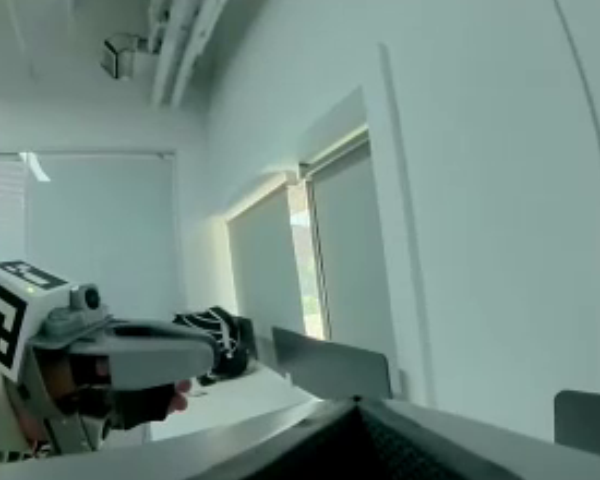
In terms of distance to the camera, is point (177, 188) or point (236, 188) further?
point (177, 188)

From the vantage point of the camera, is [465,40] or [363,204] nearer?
[465,40]

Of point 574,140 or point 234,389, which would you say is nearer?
point 574,140

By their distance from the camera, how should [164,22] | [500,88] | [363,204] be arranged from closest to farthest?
1. [500,88]
2. [363,204]
3. [164,22]

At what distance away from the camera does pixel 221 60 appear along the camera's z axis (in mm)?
2450

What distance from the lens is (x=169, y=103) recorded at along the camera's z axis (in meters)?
2.71

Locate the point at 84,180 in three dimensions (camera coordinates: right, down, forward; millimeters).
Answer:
(-1689, -457, 2382)

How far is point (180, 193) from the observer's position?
2.66m

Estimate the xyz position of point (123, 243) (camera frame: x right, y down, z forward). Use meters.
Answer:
(-1.368, 0.024, 2.453)

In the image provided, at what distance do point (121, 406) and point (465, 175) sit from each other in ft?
2.32

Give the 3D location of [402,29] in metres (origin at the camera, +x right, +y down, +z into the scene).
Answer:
(0.263, -0.586, 0.777)

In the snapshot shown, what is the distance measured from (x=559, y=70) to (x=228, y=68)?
89.91 inches

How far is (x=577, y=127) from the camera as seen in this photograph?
423 millimetres

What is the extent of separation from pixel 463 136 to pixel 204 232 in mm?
2362

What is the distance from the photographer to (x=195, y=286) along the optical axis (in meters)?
2.61

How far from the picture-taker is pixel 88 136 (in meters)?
2.42

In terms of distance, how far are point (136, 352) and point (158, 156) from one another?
273.2 centimetres

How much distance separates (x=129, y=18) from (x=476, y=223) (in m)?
3.35

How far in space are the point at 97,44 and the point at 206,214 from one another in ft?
5.87

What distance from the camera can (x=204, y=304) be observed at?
2615mm

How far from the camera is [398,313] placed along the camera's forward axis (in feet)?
2.69

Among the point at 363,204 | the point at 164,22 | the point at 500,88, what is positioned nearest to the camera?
the point at 500,88

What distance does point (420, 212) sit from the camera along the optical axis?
0.77 m
